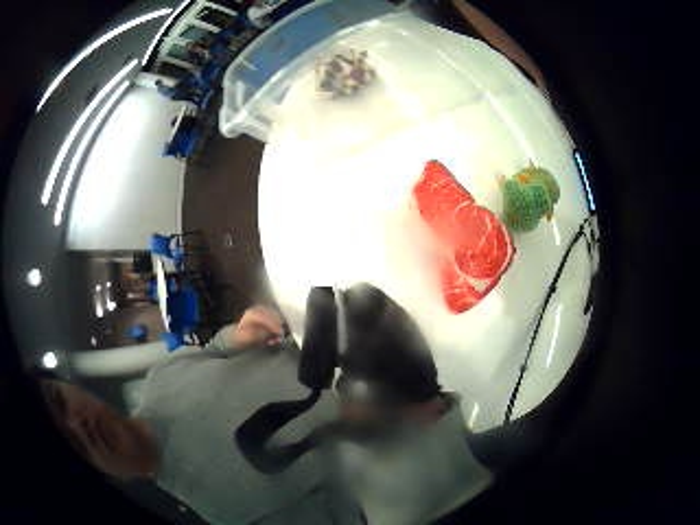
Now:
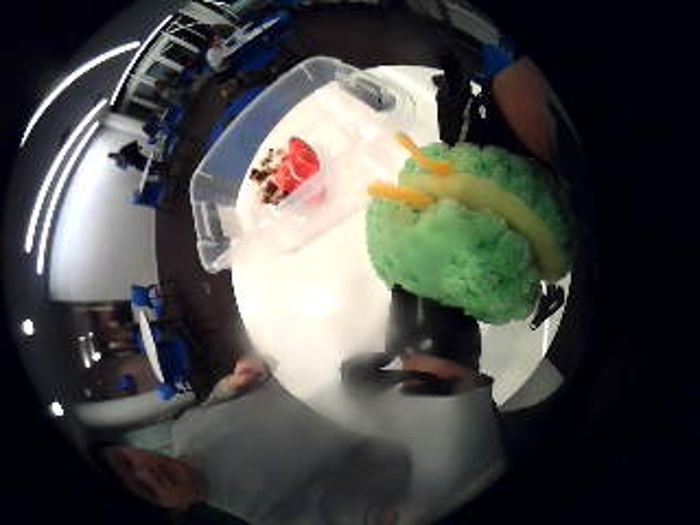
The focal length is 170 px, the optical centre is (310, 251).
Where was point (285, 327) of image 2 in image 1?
[324, 261]
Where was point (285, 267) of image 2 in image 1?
[339, 174]
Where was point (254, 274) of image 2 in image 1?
[290, 187]
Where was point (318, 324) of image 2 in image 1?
[380, 259]
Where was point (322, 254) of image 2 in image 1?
[399, 155]
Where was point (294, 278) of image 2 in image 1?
[351, 188]
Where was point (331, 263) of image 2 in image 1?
[413, 167]
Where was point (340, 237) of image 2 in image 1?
[426, 135]
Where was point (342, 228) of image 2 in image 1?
[429, 125]
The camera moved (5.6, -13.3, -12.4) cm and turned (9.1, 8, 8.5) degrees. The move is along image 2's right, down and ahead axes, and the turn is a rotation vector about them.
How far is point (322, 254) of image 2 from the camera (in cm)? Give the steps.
Match in image 1: (399, 155)
Lens distortion: too large to triangulate
Depth by eye ≈ 38.0 cm
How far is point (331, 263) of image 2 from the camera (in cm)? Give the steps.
Match in image 1: (413, 167)
Lens distortion: too large to triangulate
Depth by eye ≈ 37.0 cm
